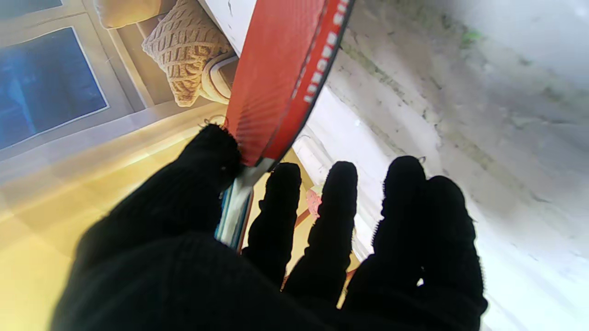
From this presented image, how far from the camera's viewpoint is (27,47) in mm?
501

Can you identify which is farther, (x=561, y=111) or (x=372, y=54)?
(x=372, y=54)

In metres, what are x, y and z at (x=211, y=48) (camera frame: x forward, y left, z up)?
(0.556, 0.181, 0.265)

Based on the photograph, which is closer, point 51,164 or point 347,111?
point 347,111

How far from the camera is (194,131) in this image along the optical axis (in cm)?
49.0

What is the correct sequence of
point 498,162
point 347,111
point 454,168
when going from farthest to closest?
point 347,111 → point 454,168 → point 498,162

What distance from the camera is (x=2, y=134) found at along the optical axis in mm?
439

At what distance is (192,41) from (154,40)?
7.7 centimetres

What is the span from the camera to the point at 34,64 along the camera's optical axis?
1.610ft

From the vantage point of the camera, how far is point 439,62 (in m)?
0.12

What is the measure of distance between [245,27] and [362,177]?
0.26 metres

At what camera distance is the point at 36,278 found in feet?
1.27

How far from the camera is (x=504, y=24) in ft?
0.29

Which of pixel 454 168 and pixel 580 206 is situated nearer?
pixel 580 206

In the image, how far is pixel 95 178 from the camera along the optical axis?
438 mm

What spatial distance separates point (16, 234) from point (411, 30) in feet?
1.97

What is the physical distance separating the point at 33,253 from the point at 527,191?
0.61 m

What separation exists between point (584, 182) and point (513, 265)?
0.07 meters

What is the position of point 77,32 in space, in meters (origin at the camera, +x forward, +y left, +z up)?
(0.524, 0.456, 0.287)

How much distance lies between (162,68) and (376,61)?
20.08 inches

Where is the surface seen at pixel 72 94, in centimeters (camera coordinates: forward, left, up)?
(47.9, 42.5, 14.3)

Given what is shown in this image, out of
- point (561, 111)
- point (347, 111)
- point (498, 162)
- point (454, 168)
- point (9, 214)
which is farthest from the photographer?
point (9, 214)

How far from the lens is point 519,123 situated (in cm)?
10.0
